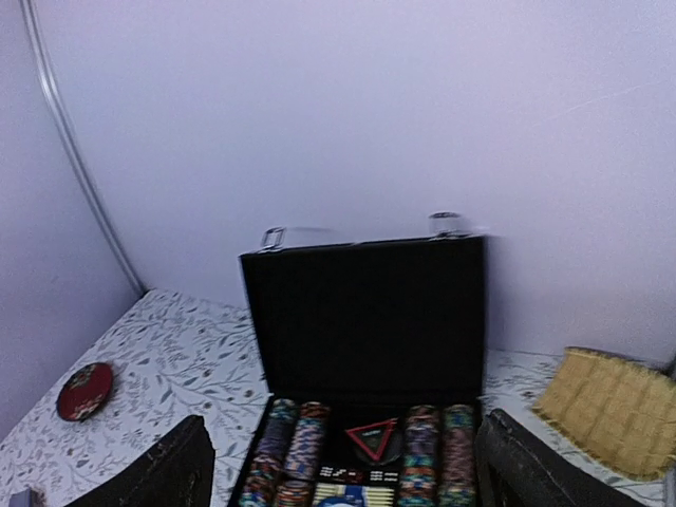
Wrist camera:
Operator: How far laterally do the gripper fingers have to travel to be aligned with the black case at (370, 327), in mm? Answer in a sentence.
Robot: For the fingers to line up with the black case at (370, 327), the hand should shift 36 mm to the right.
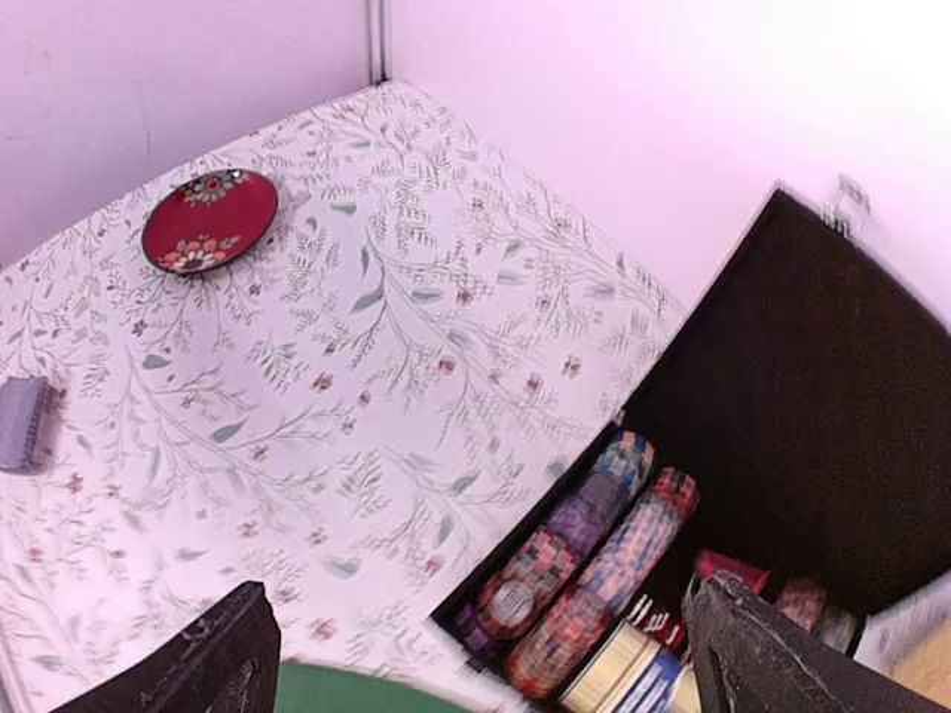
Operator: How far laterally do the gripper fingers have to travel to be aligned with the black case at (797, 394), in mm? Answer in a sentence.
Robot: For the fingers to line up with the black case at (797, 394), the hand should shift 207 mm to the right.
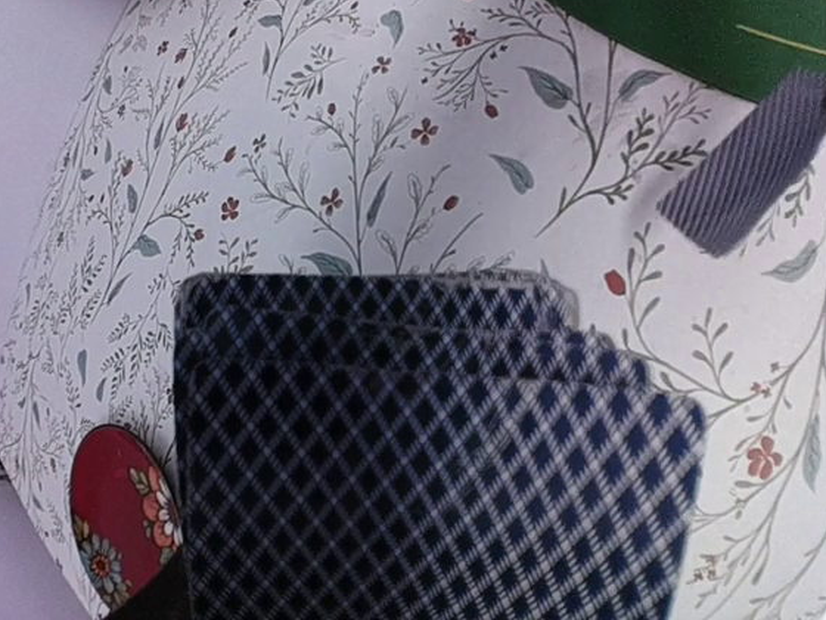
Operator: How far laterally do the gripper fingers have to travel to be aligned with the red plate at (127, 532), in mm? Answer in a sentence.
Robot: For the fingers to line up with the red plate at (127, 532), the hand should shift 177 mm to the left.
